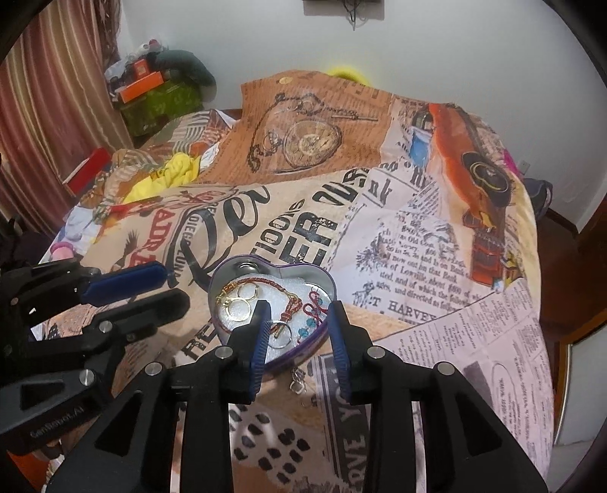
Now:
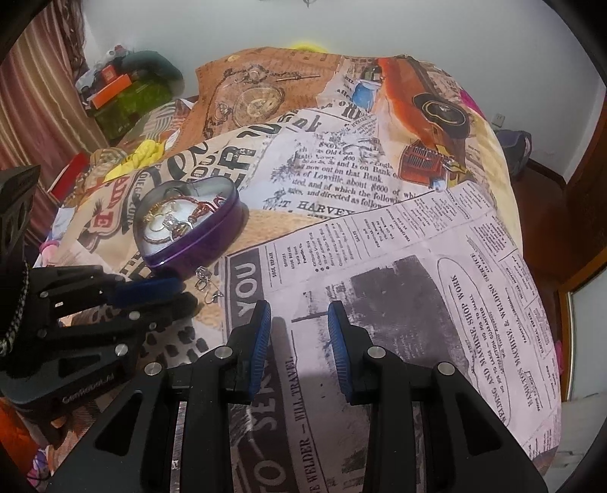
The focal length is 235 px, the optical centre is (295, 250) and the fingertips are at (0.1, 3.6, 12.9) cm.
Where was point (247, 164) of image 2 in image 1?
[328, 238]
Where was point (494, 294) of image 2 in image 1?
[523, 390]
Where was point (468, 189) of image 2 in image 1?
[518, 289]
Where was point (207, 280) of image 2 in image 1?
[302, 381]
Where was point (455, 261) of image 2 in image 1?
[504, 366]
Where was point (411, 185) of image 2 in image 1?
[479, 286]
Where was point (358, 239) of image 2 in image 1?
[439, 347]
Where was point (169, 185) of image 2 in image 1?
[243, 258]
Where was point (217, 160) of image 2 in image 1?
[293, 226]
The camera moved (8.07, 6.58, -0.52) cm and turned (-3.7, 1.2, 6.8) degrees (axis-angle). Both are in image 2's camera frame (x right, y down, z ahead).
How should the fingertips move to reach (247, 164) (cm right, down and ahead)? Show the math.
Match in image 1: (328, 238)
Lens distortion: small
Without the rotation = (328, 238) rotated by (3.7, -1.2, -6.8) degrees = (321, 219)
Shift in x = 321 - 247 = 74 px
Pixels from centre = 321 - 295 = 26 px
Depth = (focal length * move right - pixels from centre * move ahead) / shift = (235 * 8.07 - 26 * (-0.52)) / 74 = (1896.45 - (-13.52)) / 74 = 1909.97 / 74 = 25.8 cm
Right of the camera: about -5.6 cm
Down from the camera: about -10.1 cm
From the fingertips = (right, down, depth) - fingertips = (-5.6, -10.1, 25.8) - (0.1, 3.6, 12.9) = (-5.7, -13.7, 12.9) cm
Between the fingers? no
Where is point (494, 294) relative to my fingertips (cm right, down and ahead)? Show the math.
Match in image 1: (523, 390)
Lens distortion: too large to triangulate
Depth: about 12.3 cm
Right of the camera: about 14.5 cm
Down from the camera: about 3.2 cm
From the fingertips = (right, down, depth) - fingertips = (14.5, 3.2, 12.3) - (0.1, 3.6, 12.9) = (14.4, -0.4, -0.6) cm
Between the fingers? no
